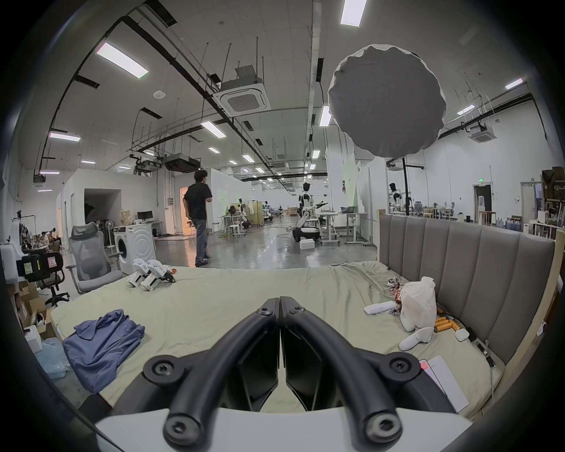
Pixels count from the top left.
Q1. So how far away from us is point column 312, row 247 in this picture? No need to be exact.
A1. 365 centimetres.

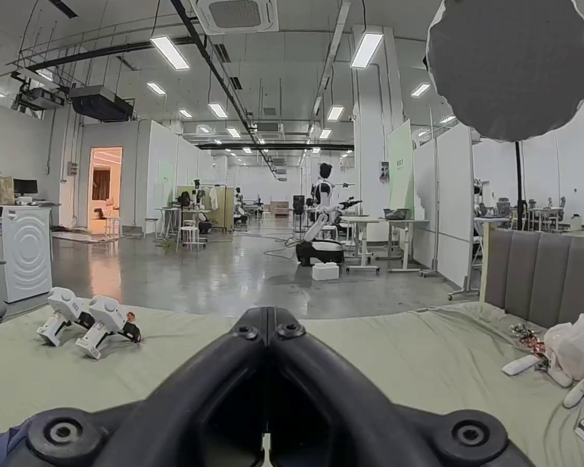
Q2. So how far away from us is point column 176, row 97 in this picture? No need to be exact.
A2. 716 centimetres.

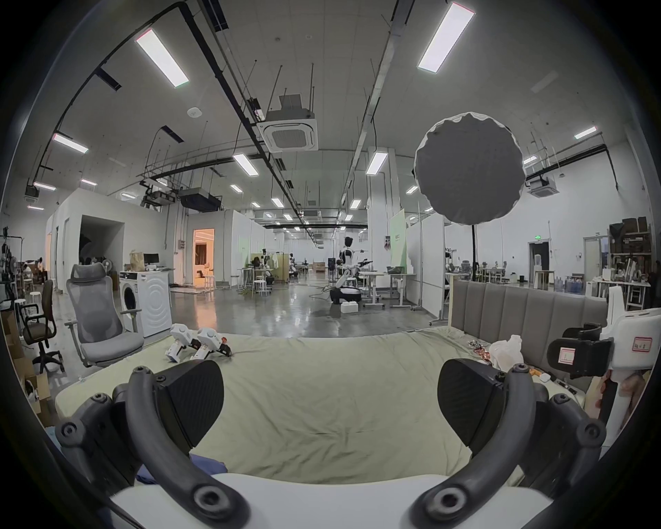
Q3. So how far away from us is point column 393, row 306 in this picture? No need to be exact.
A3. 402 centimetres.

